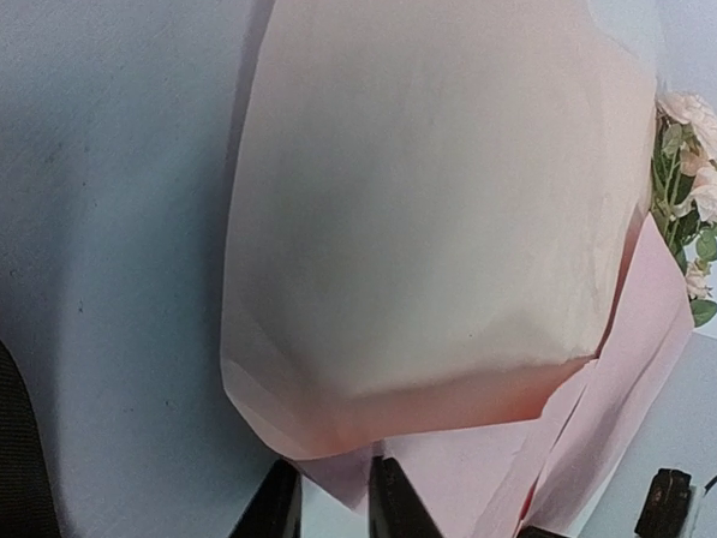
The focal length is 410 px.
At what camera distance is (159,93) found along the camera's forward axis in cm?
6.2

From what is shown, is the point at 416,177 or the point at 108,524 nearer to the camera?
the point at 108,524

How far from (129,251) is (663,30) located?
1.813ft

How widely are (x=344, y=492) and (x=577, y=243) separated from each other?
0.532 feet

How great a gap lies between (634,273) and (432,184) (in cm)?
24.5

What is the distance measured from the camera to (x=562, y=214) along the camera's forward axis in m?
0.172

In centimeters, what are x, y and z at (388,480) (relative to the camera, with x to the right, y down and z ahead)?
(0.7, 4.5, 7.9)

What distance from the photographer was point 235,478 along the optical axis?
0.089 meters

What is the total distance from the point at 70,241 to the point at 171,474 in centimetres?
5.5

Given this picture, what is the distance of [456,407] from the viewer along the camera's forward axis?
14.3cm

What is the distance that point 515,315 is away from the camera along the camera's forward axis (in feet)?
0.516

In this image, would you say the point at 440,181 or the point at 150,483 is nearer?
the point at 150,483

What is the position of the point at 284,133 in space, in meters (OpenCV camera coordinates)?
(-0.015, -0.028, 0.080)

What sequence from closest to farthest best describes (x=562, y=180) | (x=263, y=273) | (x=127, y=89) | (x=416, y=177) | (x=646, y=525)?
1. (x=127, y=89)
2. (x=263, y=273)
3. (x=416, y=177)
4. (x=562, y=180)
5. (x=646, y=525)

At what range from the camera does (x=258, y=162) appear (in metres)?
0.078

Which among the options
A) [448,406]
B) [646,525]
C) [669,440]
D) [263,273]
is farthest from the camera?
[669,440]

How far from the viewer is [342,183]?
9.2 cm

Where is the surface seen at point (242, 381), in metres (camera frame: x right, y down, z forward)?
(-0.025, 0.025, 0.085)

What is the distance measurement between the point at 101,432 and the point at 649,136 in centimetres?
39.7

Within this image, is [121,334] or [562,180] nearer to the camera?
[121,334]

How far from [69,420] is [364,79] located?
9.8 cm

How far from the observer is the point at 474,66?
115 mm

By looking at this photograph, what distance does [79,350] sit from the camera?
0.203 ft
